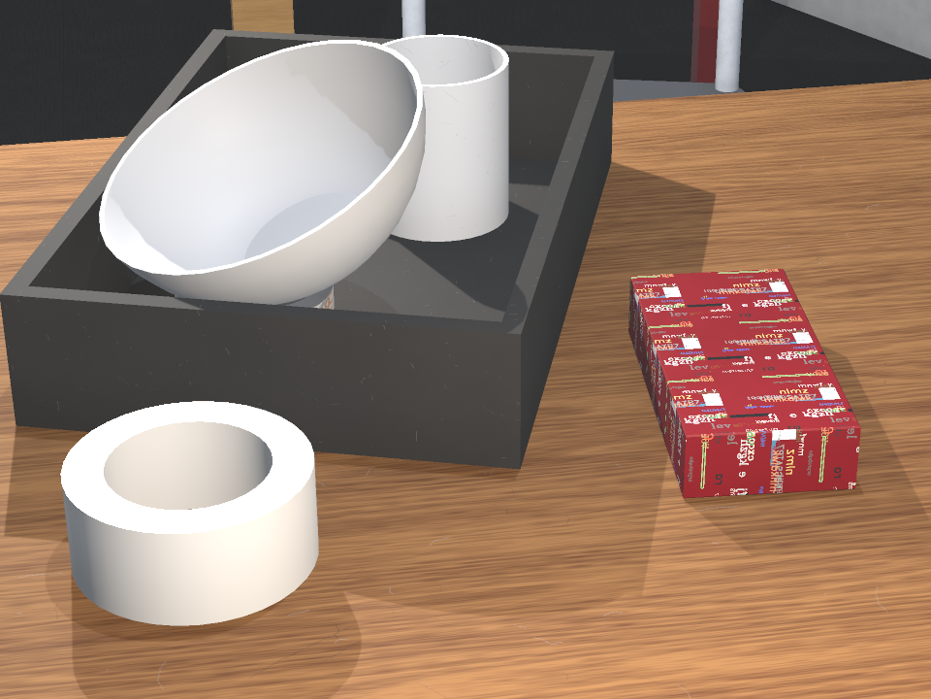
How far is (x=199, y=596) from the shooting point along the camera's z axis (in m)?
0.935

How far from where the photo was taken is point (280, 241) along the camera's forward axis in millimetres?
1157

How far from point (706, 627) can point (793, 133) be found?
561mm

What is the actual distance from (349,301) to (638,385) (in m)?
0.181

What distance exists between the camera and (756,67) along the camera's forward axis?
3912mm

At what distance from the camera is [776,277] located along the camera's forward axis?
115.6 cm

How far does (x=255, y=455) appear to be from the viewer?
99.7cm

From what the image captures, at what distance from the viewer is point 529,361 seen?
105.8cm

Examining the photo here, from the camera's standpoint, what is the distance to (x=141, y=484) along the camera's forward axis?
39.58 inches

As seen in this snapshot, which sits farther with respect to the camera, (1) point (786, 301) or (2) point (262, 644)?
(1) point (786, 301)

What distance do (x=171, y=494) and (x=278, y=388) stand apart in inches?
3.10

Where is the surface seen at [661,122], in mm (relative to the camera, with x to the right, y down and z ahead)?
(131, -151, 1437)

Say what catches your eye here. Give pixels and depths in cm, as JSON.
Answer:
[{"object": "bowl", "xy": [272, 175], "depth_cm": 118.9}]

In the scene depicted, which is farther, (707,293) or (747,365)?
(707,293)

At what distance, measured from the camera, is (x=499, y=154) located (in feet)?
4.165

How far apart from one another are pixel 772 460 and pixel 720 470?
0.083ft

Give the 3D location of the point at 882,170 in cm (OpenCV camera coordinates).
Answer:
(26.5, -11.4, 136.5)

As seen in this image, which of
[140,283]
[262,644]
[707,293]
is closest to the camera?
[262,644]
